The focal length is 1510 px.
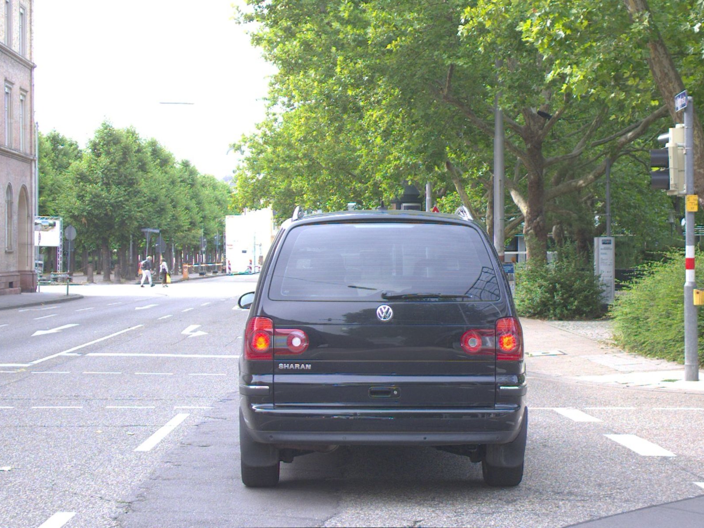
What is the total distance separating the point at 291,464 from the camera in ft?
29.7

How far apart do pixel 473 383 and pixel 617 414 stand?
6.75m

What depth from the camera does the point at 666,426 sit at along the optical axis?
13.7 meters

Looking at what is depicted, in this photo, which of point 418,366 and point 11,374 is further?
point 11,374

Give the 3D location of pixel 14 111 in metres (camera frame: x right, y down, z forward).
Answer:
(-13.63, -6.11, 60.86)

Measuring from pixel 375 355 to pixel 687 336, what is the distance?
42.9 feet

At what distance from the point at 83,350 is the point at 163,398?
8.43 m

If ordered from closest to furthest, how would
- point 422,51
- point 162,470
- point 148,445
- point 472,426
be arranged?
point 472,426, point 162,470, point 148,445, point 422,51

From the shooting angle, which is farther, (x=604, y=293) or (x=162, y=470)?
(x=604, y=293)

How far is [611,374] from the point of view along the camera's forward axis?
2025 cm

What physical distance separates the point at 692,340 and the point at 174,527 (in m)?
13.7

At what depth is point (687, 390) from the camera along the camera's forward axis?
18.0 meters

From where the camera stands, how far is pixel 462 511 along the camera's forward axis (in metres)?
8.70

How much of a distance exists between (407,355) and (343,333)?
14.9 inches

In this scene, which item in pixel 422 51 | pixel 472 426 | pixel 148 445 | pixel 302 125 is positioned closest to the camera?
pixel 472 426

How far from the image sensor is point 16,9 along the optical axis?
61.6m

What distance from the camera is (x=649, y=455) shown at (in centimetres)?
1124

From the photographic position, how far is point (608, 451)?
1159cm

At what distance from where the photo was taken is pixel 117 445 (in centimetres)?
1199

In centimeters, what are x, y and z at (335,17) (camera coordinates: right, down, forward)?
(-42, -637, 3919)

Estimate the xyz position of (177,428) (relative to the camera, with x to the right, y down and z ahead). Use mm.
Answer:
(-1535, 1443, 13297)

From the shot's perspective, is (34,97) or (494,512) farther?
(34,97)

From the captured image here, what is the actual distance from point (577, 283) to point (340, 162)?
35492 millimetres
